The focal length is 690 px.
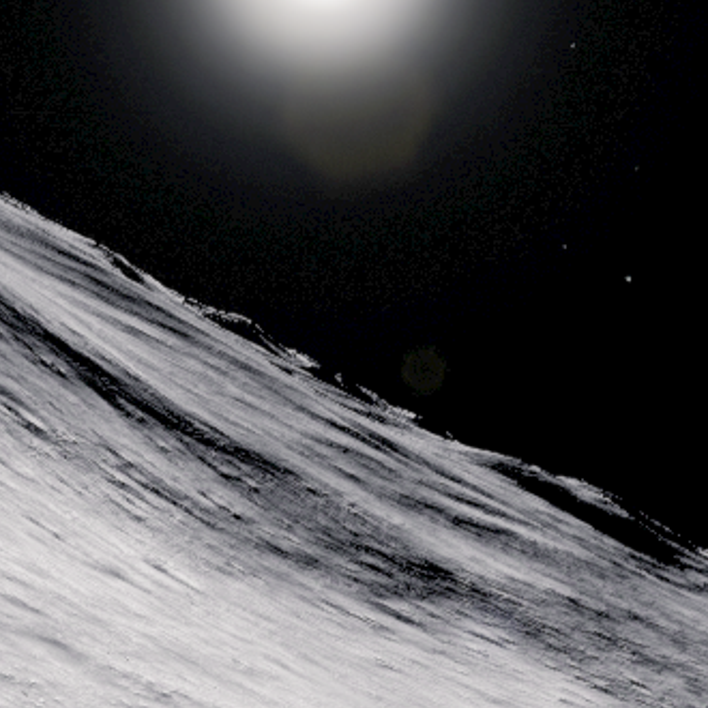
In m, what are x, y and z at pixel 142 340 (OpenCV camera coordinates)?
(-22.74, -0.31, 81.77)

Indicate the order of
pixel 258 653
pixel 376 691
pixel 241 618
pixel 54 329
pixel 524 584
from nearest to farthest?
pixel 258 653, pixel 376 691, pixel 241 618, pixel 54 329, pixel 524 584

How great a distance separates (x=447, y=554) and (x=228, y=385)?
41418mm

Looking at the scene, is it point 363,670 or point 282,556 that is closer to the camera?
point 363,670

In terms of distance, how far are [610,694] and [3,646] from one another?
1259 inches

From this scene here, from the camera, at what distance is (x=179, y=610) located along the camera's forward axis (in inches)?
559

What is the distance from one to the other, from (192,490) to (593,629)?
31203 mm

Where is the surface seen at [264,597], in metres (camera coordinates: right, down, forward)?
(-2.84, 7.99, 21.61)

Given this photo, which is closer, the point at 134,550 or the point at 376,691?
the point at 376,691

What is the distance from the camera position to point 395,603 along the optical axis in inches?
1212

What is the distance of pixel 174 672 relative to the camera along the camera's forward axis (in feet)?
32.2

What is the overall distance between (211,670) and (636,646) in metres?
45.7

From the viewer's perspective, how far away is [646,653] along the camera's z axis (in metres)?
45.5

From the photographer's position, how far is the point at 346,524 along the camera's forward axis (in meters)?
42.1

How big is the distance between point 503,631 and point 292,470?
66.7ft

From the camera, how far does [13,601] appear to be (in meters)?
9.36

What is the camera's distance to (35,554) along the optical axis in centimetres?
1274

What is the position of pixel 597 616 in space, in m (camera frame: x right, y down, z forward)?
(20.17, 21.98, 51.90)

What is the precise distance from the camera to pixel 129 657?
947 centimetres

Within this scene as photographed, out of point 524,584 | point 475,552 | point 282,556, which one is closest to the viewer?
point 282,556

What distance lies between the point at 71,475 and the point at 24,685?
17.6m

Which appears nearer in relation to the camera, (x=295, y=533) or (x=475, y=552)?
(x=295, y=533)

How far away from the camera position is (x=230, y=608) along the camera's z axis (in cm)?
1784
